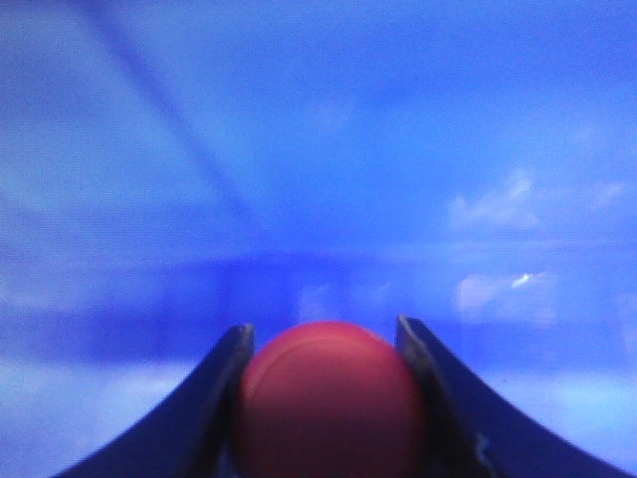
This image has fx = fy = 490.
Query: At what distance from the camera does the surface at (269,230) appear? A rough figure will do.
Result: Roughly 17 cm.
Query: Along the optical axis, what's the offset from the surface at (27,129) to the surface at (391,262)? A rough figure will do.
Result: by 6 cm
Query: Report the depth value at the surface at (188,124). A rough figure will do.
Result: About 11 cm from the camera.
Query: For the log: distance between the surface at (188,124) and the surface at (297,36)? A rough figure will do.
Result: approx 4 cm
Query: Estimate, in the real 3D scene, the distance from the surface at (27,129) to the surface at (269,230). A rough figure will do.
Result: approx 8 cm
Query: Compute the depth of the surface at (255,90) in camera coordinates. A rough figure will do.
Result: About 9 cm.
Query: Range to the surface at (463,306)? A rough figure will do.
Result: That's 16 cm.
